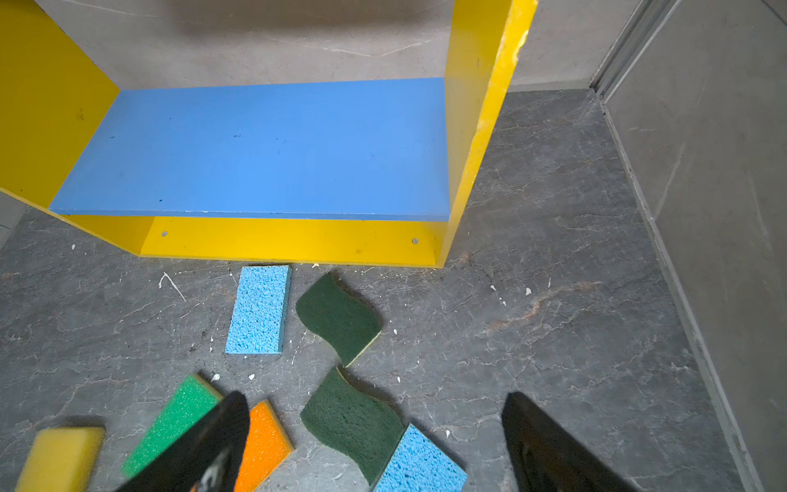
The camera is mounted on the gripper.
Input: In which horizontal direction must the light blue sponge near 263,285 be translated to be centred in the frame?
Output: Right.
Input: State whether the fingertips appear to the right or left of the blue board near 326,149 in the image.
Output: Right.
Input: Is the green sponge near 348,419 over to the left of my hand? True or false?
Output: True.
Input: For reaching the green sponge near 348,419, does the light blue sponge near 263,285 go up or down in the picture?
Output: Down.
